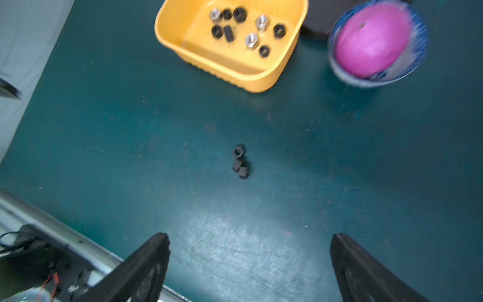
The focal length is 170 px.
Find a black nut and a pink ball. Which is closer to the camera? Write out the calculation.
Black nut: pixel (240, 11), depth ≈ 33.8 cm
Pink ball: pixel (373, 40), depth ≈ 21.1 cm
Comparison: 21.1 < 33.8
Answer: pink ball
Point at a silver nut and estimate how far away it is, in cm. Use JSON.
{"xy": [252, 38], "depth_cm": 32.6}
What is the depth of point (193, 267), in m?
0.274
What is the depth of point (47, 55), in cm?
44.7
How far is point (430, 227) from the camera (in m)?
0.224
